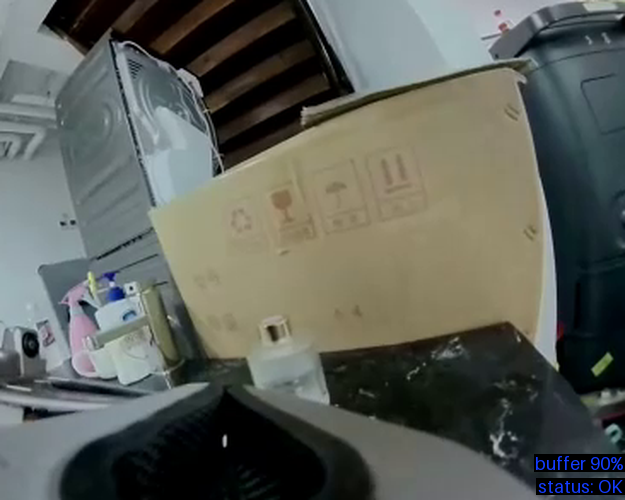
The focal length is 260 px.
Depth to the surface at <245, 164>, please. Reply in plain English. Estimated at 29.2 centimetres.
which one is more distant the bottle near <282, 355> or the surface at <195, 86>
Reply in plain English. The surface at <195, 86> is more distant.
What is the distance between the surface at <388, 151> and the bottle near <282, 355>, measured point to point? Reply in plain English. roughly 21.8 centimetres
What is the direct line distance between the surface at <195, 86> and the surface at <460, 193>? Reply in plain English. About 132.0 centimetres, straight-line.
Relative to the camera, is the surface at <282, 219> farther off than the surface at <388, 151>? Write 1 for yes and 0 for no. 1
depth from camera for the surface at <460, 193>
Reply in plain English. Close to 26.4 centimetres.
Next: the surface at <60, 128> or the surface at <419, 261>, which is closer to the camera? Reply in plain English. the surface at <419, 261>
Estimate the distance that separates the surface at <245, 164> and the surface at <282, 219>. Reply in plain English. Estimated: 7.9 centimetres.
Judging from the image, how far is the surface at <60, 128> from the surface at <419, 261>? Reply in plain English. Roughly 135.0 centimetres.
